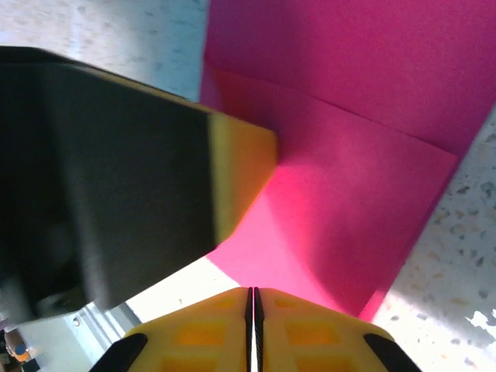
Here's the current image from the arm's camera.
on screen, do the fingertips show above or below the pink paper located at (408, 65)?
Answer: below
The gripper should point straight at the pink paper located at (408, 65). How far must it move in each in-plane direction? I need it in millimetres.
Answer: right: 39mm and up: 67mm
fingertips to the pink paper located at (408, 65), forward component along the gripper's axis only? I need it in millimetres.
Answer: 14mm
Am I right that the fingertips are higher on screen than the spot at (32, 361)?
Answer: yes
